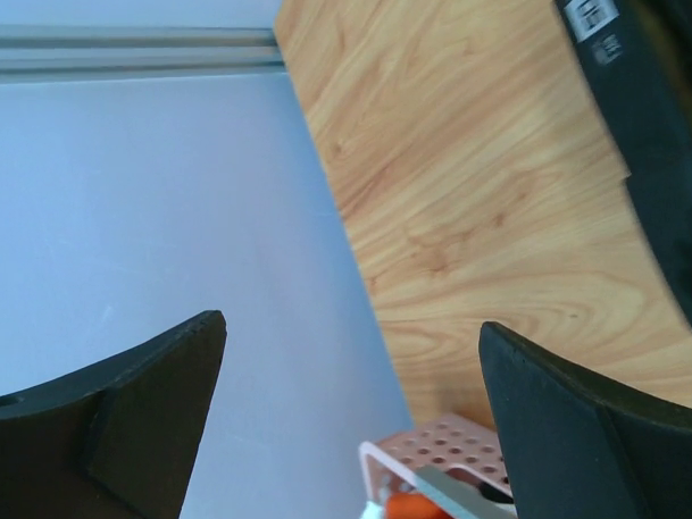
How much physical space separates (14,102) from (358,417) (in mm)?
394

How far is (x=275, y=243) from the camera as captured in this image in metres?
0.42

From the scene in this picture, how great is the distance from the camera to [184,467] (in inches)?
4.57

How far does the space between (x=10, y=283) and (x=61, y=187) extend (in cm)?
8.3

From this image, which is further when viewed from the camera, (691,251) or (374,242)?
(374,242)

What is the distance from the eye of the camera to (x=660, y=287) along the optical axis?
0.654 ft

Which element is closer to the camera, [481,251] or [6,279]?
[481,251]

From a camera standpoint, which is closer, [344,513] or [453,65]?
[453,65]

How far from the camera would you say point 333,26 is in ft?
1.17

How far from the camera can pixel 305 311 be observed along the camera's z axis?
421mm

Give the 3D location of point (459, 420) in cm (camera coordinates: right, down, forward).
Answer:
(8.5, 12.1, 32.9)

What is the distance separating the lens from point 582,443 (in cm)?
8.0

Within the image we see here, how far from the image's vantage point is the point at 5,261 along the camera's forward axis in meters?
0.33

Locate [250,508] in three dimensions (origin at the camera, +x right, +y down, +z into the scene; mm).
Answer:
(-79, 207, 363)

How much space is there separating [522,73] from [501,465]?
0.747 feet

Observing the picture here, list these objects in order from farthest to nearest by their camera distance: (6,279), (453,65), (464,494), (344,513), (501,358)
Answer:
(344,513), (6,279), (453,65), (464,494), (501,358)

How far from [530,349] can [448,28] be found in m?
0.22

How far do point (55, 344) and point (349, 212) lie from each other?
0.26 meters

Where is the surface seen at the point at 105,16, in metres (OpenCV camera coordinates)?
(-0.193, -0.195, 0.358)

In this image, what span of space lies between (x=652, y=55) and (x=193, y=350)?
0.17m

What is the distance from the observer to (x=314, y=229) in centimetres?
44.4

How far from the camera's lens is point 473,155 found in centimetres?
27.2

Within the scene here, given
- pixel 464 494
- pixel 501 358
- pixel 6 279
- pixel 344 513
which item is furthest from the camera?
pixel 344 513
